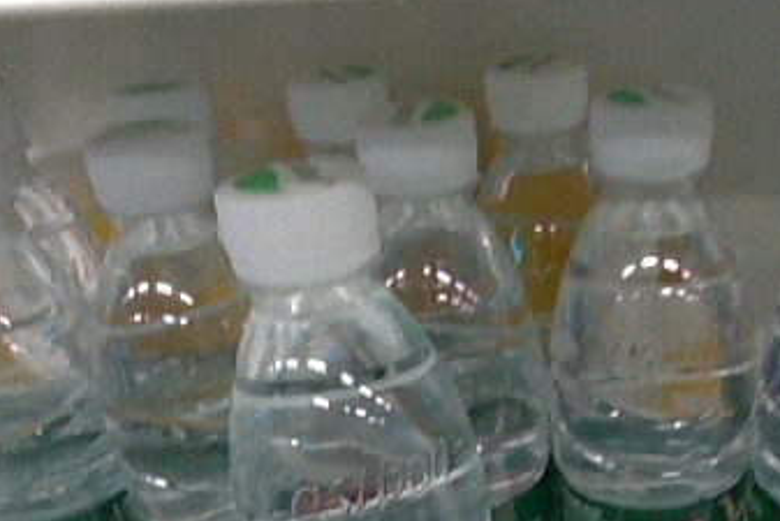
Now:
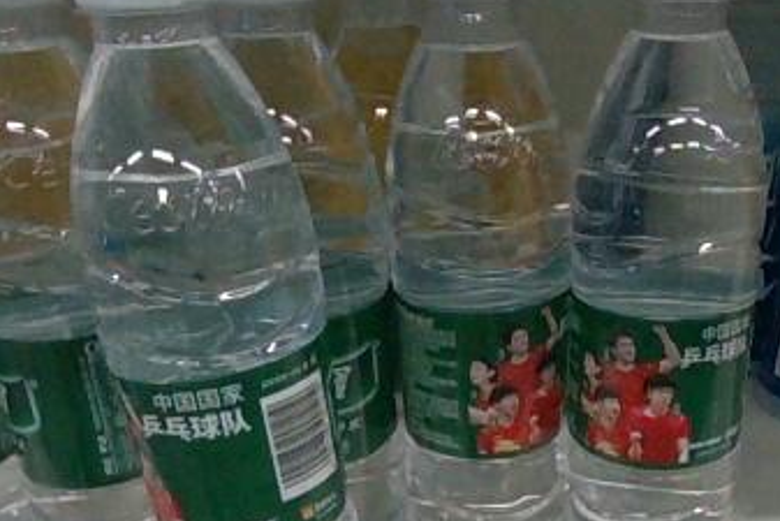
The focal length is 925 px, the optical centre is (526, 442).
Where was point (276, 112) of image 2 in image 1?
[437, 305]
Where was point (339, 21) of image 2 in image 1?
[497, 157]
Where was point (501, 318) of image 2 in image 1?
[675, 513]
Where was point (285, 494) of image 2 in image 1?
out of view
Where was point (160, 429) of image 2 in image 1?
out of view
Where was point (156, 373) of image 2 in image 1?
out of view
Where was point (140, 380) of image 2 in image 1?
out of view
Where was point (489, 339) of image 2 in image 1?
out of view
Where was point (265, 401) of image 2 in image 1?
out of view
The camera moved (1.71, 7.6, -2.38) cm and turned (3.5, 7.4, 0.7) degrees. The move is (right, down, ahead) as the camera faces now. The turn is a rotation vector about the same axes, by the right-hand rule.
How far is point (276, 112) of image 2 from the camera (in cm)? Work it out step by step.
In image 1: (437, 305)
Lens distortion: small
With the camera's turn undone = (437, 305) rotated by (-3.5, -7.4, -0.7) degrees = (314, 362)
Parallax in y = 362 − 112 = 250 px
Pixels from centre = 362 − 442 = -80 px
Depth = (focal length × move down − pixels from centre × move ahead) ÷ parallax = (925 × 7.6 − (-80) × (-2.38)) ÷ 250 = (7030 − 190.4) ÷ 250 = 6839.6 ÷ 250 = 27.4 cm
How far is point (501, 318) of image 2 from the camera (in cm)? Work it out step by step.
In image 1: (675, 513)
Lens distortion: small
With the camera's turn undone = (675, 513) rotated by (-3.5, -7.4, -0.7) degrees = (556, 568)
Parallax in y = 568 − 318 = 250 px
Pixels from centre = 568 − 442 = 126 px
Depth = (focal length × move down − pixels from centre × move ahead) ÷ parallax = (925 × 7.6 − 126 × (-2.38)) ÷ 250 = (7030 − (-299.88)) ÷ 250 = 7329.88 ÷ 250 = 29.3 cm
